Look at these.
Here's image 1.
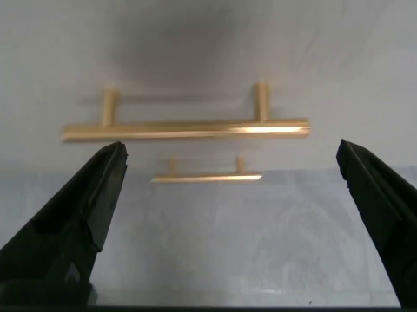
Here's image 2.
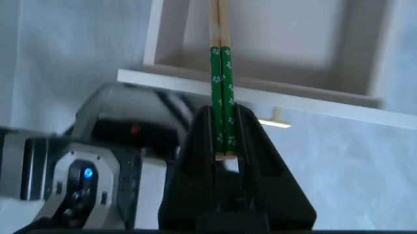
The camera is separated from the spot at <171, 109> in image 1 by 24.9 centimeters.
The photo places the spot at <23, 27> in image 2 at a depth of 95.1 centimeters.
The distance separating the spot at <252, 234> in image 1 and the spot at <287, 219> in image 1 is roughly 7.7 centimeters.
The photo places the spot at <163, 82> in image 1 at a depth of 20.5 centimeters.
